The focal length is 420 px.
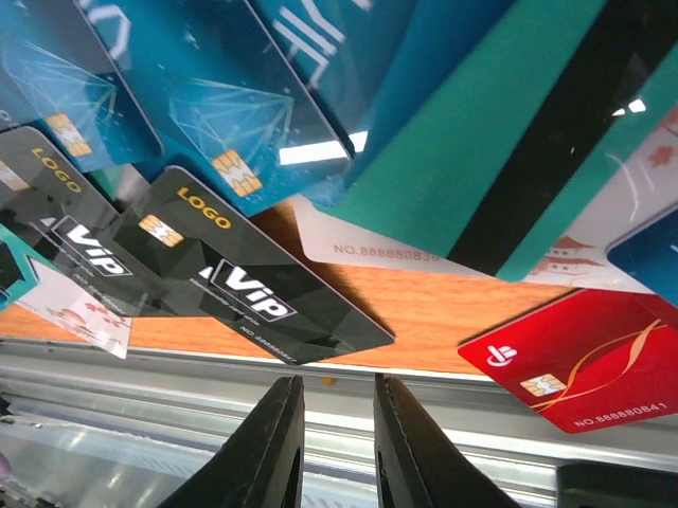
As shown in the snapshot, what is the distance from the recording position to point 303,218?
0.352ft

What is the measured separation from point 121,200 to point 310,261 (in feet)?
0.191

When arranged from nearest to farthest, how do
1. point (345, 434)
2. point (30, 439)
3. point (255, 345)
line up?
point (255, 345) → point (345, 434) → point (30, 439)

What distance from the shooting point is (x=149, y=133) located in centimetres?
9.8

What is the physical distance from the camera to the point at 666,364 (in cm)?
10.6

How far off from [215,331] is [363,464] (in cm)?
10.4

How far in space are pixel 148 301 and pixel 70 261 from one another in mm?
32

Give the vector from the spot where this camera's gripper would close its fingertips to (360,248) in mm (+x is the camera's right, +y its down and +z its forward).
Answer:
(6, -35, 13)

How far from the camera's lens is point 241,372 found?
8.19 inches

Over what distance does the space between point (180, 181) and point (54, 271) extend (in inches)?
4.19

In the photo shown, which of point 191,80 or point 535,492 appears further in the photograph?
point 535,492

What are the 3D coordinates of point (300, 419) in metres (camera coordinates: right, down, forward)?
(-0.008, 0.037, 0.091)

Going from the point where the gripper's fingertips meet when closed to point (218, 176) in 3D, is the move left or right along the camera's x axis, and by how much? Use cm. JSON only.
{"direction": "left", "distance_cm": 2.9}

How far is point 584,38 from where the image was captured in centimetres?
6.5

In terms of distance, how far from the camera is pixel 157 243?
0.417 ft

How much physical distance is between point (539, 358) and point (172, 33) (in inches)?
4.82

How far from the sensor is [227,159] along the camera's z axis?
9.7 cm

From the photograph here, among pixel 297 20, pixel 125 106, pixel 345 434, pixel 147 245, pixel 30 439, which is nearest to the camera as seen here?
pixel 297 20

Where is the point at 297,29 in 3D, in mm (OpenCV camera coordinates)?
(-7, -40, 74)

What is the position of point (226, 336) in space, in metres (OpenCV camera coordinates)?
(-0.044, 0.034, 0.167)

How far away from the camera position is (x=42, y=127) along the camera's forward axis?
106 mm

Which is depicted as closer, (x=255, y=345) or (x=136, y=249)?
(x=136, y=249)

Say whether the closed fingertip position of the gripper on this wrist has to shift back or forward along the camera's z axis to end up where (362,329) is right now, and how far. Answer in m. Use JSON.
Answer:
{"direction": "forward", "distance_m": 0.038}

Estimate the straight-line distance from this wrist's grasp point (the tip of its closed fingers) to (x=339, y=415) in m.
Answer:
0.097

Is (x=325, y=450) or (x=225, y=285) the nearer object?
(x=225, y=285)

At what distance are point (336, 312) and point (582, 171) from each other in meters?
0.077

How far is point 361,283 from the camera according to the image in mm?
122
